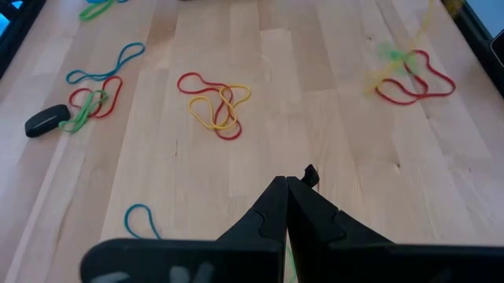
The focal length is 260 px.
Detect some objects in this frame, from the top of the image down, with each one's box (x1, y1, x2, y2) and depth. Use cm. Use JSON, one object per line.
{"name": "green rubber band", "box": [79, 0, 115, 21], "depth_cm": 47.4}
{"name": "yellow rubber band", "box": [365, 0, 435, 94], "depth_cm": 33.2}
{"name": "black plastic object", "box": [454, 2, 504, 96], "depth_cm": 35.5}
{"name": "blue rubber band", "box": [66, 42, 146, 84], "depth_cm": 39.8}
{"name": "green rubber band", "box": [378, 43, 419, 75], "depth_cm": 35.2}
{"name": "red rubber band", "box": [375, 50, 456, 106], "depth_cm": 31.2}
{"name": "yellow rubber band", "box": [187, 84, 251, 130], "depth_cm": 32.1}
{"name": "green rubber band", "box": [58, 90, 109, 134], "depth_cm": 35.2}
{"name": "black plastic object", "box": [24, 105, 70, 138], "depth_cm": 34.0}

